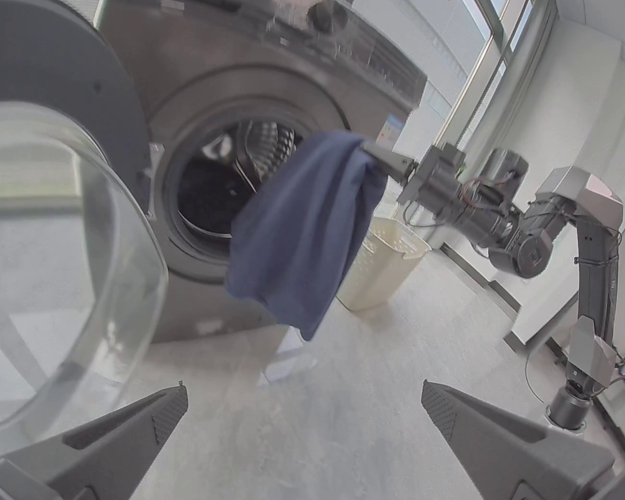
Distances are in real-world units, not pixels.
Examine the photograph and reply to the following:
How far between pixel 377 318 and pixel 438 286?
890 millimetres

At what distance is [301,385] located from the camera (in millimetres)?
673

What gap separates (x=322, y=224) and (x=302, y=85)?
23.6 cm

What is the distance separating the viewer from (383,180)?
0.32 m

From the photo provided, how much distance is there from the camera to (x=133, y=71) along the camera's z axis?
230mm

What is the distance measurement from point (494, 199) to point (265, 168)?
25.40 inches

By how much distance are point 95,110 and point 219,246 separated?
1.273 feet

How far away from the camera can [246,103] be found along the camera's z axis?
0.35m

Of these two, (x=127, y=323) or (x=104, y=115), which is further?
(x=127, y=323)

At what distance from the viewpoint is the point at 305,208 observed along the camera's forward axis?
0.34 metres

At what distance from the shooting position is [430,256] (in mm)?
2224

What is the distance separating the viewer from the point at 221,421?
49.5 cm

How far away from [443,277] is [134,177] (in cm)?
210.4

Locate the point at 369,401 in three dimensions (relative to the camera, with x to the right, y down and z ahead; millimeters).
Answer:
(189, 485, 712)

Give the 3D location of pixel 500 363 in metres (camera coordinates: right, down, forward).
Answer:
(1.156, 0.675, 1.223)

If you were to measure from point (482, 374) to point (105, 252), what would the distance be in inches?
60.50

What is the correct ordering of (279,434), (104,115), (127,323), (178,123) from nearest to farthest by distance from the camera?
(104,115), (127,323), (178,123), (279,434)

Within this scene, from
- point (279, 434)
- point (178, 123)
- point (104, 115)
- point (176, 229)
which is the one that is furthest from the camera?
point (279, 434)

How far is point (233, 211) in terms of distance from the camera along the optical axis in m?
0.68

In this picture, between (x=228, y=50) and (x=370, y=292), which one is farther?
(x=370, y=292)

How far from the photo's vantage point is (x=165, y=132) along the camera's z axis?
0.31m

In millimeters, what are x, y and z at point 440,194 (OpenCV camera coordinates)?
(152, -66, 276)
